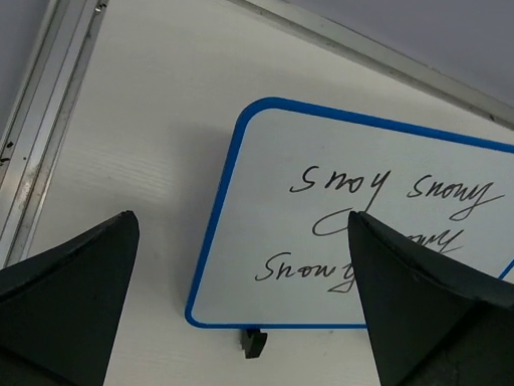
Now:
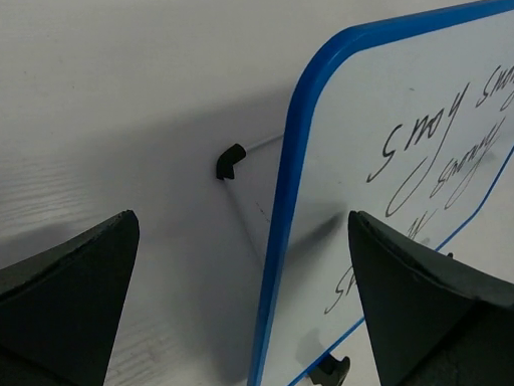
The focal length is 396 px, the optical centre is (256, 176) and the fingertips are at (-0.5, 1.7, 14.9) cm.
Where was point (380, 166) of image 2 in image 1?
[301, 186]
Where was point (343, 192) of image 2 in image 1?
[270, 189]
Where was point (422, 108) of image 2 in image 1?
[336, 164]
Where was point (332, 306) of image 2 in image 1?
[264, 278]
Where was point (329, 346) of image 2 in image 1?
[261, 322]
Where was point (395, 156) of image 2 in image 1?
[315, 186]
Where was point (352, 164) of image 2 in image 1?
[277, 171]
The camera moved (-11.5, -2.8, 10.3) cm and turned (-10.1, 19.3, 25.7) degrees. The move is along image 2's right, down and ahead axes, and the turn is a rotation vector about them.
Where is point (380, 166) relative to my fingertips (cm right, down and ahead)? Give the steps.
Same point in image 1: (301, 186)
Lens distortion: small
Without the rotation = (301, 186) rotated by (10.1, -19.3, -25.7) degrees = (154, 126)
Disparity in x = 154 - 380 = -226 px
Pixels from centre = 154 - 256 = -102 px
Depth = (focal length * move right - pixels from centre * move ahead) / disparity = (396 * (-11.5) - (-102) * 10.3) / (-226) = (-4554 - (-1050.6)) / (-226) = -3503.4 / (-226) = 15.5 cm
Right of the camera = (x - centre x) * depth / focal length = (380 - 256) * 15.5 / 396 = 4.9 cm
Down from the camera = (y - centre y) * depth / focal length = (166 - 176) * 15.5 / 396 = -0.4 cm
Offset = (right, down, depth) - fingertips = (4.9, -0.4, 15.5) - (-0.5, 1.7, 14.9) = (5.4, -2.1, 0.6) cm
If I closed now, would that point be between the fingertips? no
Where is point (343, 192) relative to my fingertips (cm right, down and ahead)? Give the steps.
Same point in image 1: (270, 189)
Lens distortion: small
Without the rotation = (270, 189) rotated by (10.1, -19.3, -25.7) degrees = (125, 143)
Disparity in x = 125 - 343 = -218 px
Pixels from centre = 125 - 256 = -131 px
Depth = (focal length * move right - pixels from centre * move ahead) / disparity = (396 * (-11.5) - (-131) * 10.3) / (-218) = (-4554 - (-1349.3)) / (-218) = -3204.7 / (-218) = 14.7 cm
Right of the camera = (x - centre x) * depth / focal length = (343 - 256) * 14.7 / 396 = 3.2 cm
Down from the camera = (y - centre y) * depth / focal length = (192 - 176) * 14.7 / 396 = 0.6 cm
Offset = (right, down, depth) - fingertips = (3.2, 0.6, 14.7) - (-0.5, 1.7, 14.9) = (3.7, -1.1, -0.2) cm
If I closed now, would that point be between the fingertips? maybe
